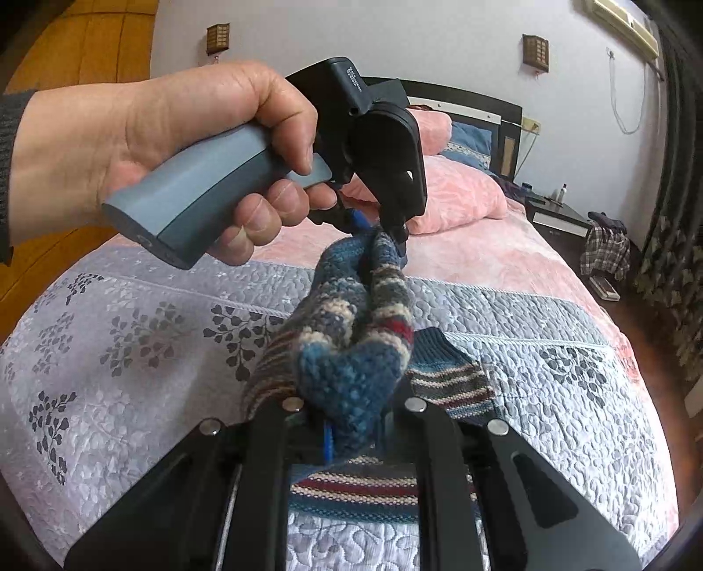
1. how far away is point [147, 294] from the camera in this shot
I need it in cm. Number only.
44.3
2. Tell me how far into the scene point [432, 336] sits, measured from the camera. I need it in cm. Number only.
39.6
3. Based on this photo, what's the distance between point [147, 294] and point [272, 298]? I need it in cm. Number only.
28.6
